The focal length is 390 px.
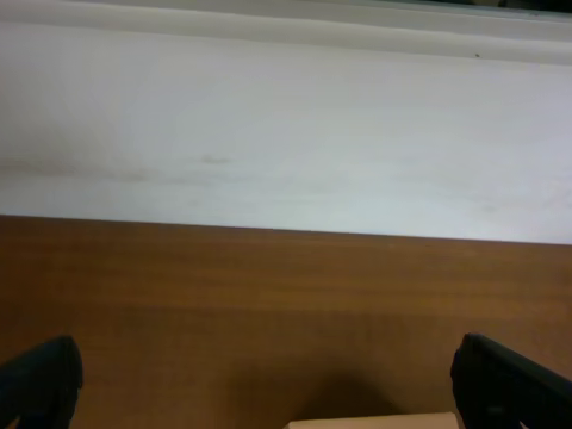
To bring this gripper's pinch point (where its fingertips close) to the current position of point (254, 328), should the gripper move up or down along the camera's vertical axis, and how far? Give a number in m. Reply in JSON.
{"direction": "down", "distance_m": 0.141}

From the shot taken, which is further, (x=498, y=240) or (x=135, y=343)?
(x=498, y=240)

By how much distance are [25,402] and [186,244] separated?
1.977ft

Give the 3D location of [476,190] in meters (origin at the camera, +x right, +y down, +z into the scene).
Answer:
(0.297, -0.038, 0.611)

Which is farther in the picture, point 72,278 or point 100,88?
point 72,278

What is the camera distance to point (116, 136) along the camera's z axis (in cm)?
51.3

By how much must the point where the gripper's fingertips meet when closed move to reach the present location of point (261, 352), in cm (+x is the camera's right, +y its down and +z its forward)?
(-3.3, 17.1, 47.8)

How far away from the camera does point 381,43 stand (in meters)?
0.41

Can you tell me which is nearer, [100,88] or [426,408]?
[100,88]

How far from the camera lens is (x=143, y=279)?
620 millimetres

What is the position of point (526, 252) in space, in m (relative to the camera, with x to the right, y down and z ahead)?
(0.448, 0.070, 0.730)

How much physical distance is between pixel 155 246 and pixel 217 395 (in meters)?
0.27

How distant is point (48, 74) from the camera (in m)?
0.43

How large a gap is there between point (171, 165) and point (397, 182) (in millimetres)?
340

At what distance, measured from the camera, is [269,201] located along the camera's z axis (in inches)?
25.05

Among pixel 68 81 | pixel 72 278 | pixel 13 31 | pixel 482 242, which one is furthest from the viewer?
pixel 482 242

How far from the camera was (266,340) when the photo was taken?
585 mm

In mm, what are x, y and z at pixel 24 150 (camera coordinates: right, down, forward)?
(-371, -90, 534)

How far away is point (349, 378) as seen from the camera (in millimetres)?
566

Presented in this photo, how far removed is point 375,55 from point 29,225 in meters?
0.62

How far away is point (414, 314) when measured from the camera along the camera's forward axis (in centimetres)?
63.5

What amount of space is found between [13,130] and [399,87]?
1.639ft

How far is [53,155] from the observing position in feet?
1.78

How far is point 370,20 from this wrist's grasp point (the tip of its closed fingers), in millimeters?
385

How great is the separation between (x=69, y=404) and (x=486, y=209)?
0.69m

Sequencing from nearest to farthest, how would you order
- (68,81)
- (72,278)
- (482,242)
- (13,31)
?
(13,31)
(68,81)
(72,278)
(482,242)

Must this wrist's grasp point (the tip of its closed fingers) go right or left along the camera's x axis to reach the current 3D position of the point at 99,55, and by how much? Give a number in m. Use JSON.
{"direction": "left", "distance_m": 0.200}
